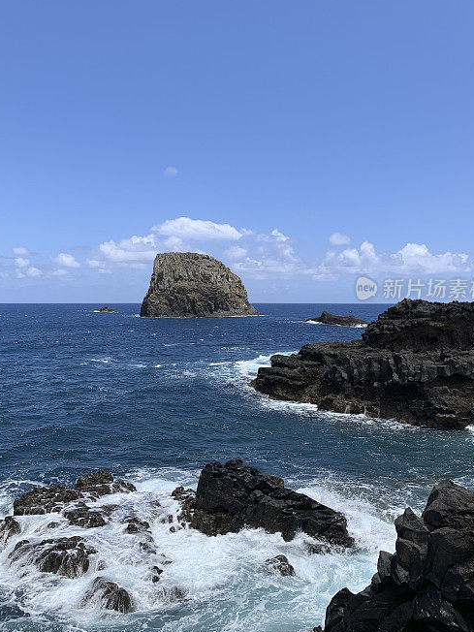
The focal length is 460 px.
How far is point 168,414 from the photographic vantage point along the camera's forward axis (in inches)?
1652

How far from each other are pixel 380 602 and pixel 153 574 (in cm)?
899

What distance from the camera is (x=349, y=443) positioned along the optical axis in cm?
3439

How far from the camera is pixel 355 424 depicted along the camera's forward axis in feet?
130

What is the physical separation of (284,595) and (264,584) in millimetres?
950

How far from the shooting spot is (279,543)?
2039cm

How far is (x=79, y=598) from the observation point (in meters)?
16.8

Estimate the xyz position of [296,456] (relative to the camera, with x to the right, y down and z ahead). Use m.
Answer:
(4.03, 9.56, 31.83)

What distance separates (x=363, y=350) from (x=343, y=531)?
1246 inches

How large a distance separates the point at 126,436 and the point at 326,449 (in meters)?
15.2

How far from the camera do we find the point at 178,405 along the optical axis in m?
44.9

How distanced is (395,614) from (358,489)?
46.2ft

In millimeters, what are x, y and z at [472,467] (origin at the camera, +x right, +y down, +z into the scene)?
(14657, 9441, 29149)

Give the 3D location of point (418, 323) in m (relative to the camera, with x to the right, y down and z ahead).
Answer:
(20.93, 0.86, 53.03)

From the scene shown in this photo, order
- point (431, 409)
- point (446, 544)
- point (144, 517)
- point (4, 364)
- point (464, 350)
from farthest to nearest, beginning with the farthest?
point (4, 364), point (464, 350), point (431, 409), point (144, 517), point (446, 544)

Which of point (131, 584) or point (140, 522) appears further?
point (140, 522)

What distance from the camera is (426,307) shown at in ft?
179

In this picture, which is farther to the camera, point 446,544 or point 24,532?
point 24,532

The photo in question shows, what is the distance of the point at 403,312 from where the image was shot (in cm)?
5640

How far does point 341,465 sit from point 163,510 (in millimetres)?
12307

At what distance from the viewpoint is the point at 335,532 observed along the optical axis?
2054cm

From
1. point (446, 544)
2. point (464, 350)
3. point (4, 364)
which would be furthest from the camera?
point (4, 364)

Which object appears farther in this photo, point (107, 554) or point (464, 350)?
point (464, 350)
